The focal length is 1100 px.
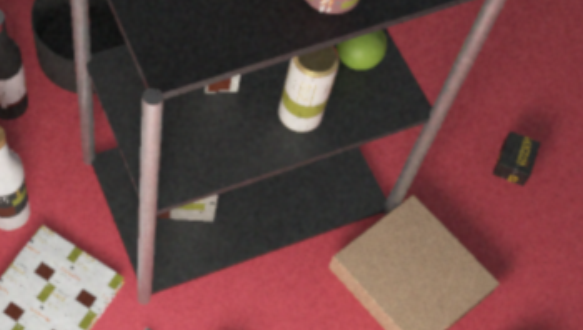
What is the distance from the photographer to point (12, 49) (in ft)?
4.903

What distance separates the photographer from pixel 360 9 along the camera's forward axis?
111.6 centimetres

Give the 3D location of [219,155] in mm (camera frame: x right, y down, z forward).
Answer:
(-87, -11, 1326)

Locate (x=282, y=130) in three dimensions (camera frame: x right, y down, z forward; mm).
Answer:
(-12, -42, 1353)

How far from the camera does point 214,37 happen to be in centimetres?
107.8

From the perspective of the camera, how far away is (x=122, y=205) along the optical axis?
5.165 ft

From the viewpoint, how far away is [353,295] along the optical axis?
5.163 feet

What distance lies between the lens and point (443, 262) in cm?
157.0

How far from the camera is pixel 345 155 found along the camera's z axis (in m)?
1.661

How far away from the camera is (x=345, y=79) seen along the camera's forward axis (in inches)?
55.08

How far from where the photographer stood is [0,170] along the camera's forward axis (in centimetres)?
140.4

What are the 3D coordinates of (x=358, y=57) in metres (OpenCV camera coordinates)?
(0.082, -0.133, 1.366)
